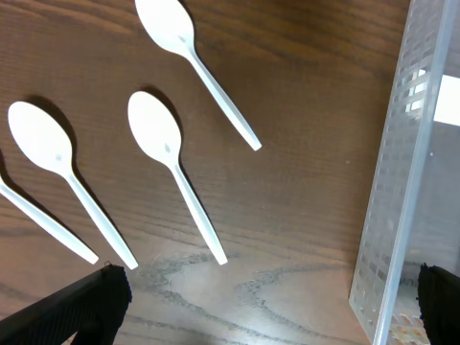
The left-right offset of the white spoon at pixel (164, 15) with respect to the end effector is 89 millimeters left.
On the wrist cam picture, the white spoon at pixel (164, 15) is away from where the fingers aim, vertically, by 76 millimeters up.
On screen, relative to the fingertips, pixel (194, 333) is lower.
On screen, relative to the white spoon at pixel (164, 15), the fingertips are lower.
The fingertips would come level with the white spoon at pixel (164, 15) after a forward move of 224 millimeters.
